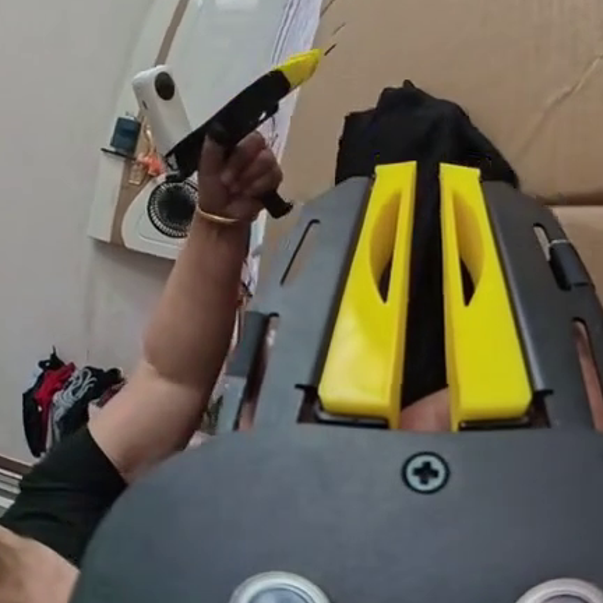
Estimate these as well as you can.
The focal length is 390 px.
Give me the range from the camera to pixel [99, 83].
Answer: 1.51 meters
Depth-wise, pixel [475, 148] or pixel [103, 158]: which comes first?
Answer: pixel [475, 148]
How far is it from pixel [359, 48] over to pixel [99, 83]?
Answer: 1.50 meters
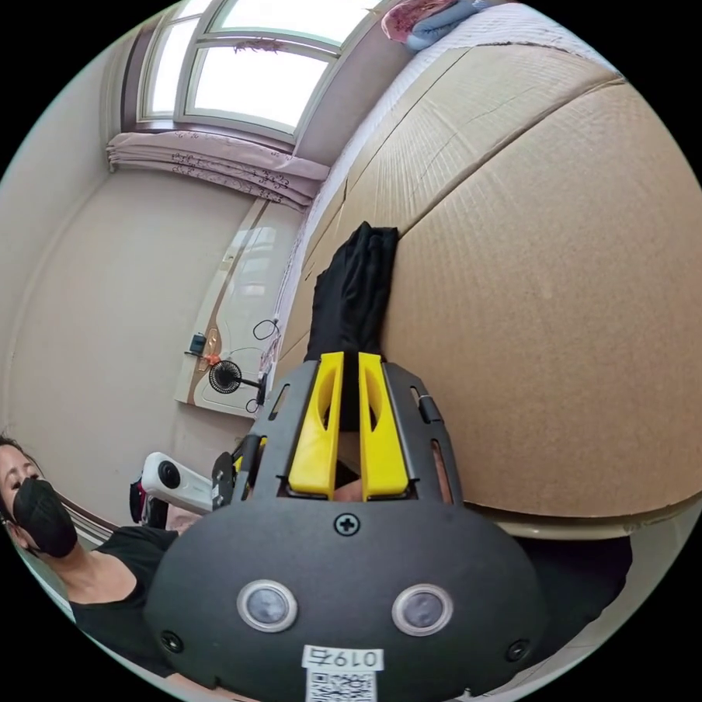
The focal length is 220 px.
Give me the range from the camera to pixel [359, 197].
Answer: 0.54 meters
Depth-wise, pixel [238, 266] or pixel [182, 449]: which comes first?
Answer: pixel [182, 449]
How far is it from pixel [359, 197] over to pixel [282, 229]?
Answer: 1.83 meters
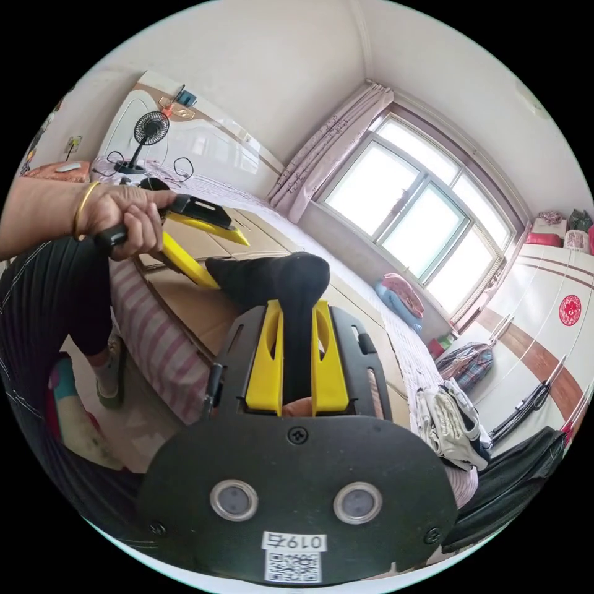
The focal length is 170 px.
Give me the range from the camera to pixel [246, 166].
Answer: 1.54 meters
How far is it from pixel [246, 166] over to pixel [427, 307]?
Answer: 3.05 meters
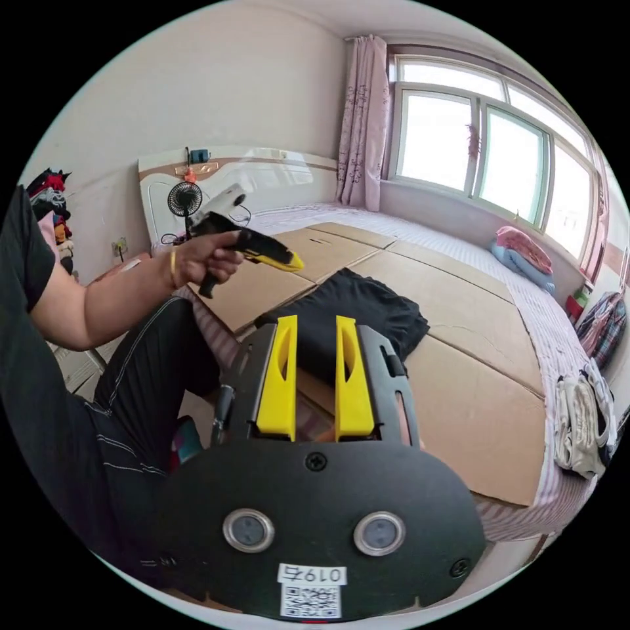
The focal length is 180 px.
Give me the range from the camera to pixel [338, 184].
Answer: 2.04 meters
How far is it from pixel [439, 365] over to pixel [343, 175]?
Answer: 2.57 meters
